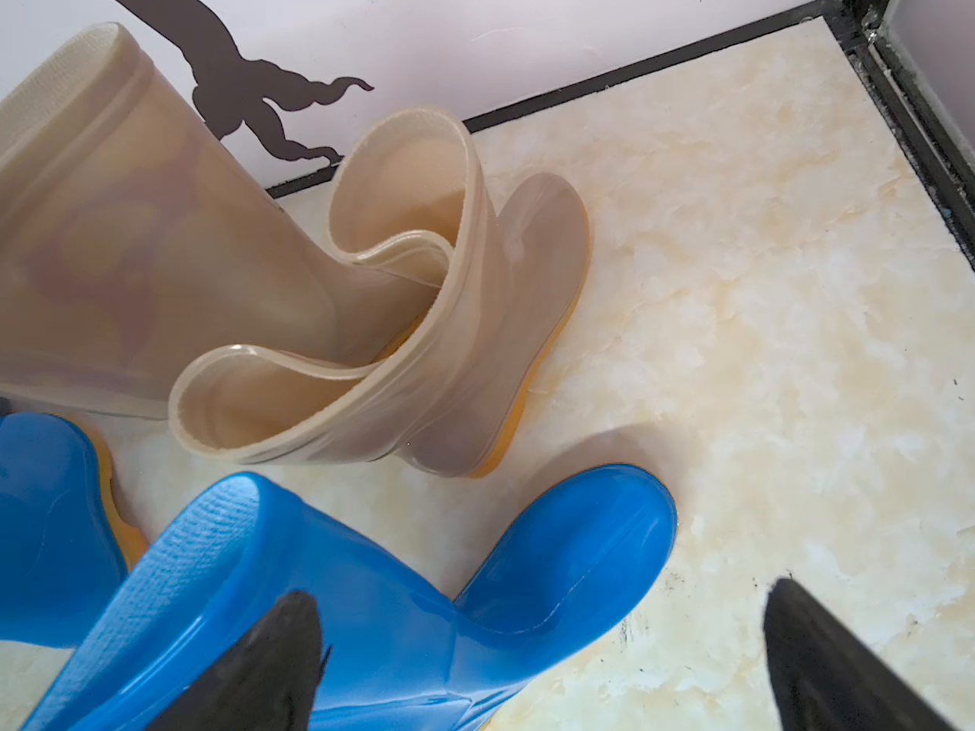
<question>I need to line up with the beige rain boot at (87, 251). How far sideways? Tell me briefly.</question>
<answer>About 218 mm to the left, I think.</answer>
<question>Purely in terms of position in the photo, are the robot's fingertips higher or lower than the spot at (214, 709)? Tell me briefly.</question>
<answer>In the photo, the robot's fingertips appear higher than the spot at (214, 709).</answer>
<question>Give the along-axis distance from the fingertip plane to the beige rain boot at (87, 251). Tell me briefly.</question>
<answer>Approx. 168 mm.</answer>
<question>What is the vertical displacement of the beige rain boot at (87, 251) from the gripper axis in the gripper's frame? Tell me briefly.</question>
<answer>Moving 6 mm up aligns it.</answer>
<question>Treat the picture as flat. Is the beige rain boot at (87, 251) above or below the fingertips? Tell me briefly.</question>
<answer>The beige rain boot at (87, 251) appears above the fingertips in the picture.</answer>
